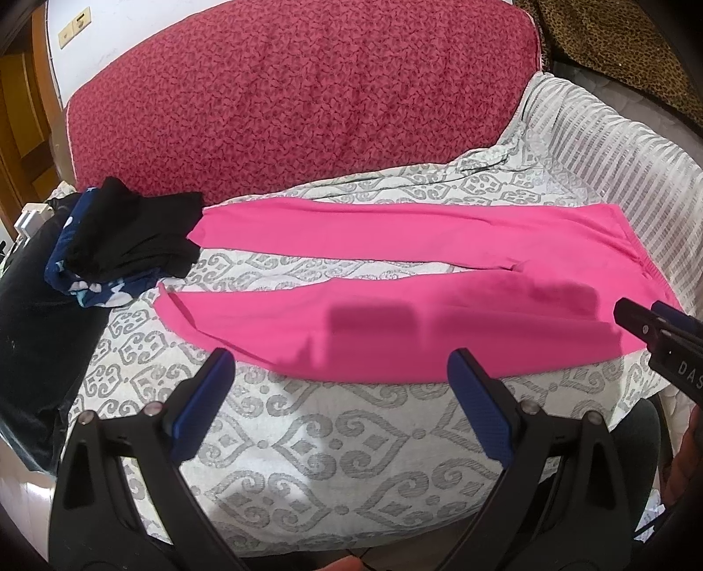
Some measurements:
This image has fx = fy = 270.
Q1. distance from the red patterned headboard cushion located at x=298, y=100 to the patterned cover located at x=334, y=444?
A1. Straight line: 54.9 cm.

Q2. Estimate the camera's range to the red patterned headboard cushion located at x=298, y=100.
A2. 44.1 cm or so.

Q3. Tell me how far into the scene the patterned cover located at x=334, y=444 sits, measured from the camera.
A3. Its depth is about 19.4 cm.

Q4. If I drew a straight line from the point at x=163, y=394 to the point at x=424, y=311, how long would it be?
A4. It's about 30.4 cm.

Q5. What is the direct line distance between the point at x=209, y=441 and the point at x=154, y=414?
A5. About 19.1 cm apart.

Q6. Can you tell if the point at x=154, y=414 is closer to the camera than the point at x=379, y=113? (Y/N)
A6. Y

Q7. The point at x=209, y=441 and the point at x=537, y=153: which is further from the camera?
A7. The more distant is the point at x=537, y=153.

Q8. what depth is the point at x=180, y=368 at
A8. It's roughly 26.7 cm from the lens.

